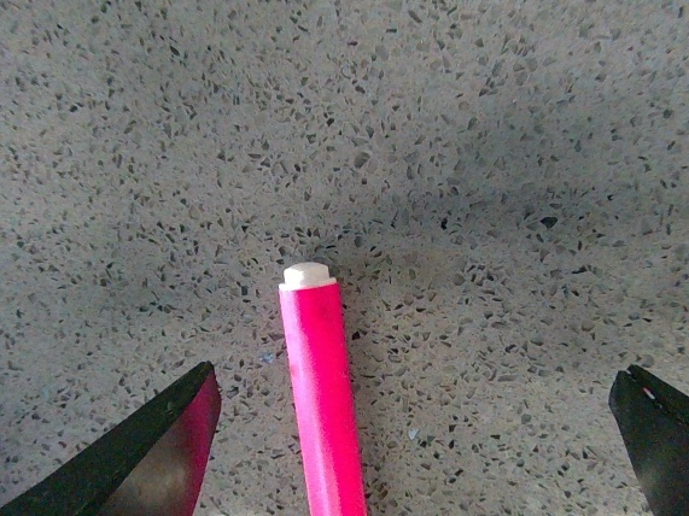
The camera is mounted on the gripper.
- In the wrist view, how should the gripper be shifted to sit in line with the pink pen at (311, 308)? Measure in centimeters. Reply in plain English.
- The horizontal and vertical correction to target the pink pen is 2.1 cm left and 0.3 cm up.
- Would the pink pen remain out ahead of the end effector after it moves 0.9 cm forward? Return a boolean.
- true
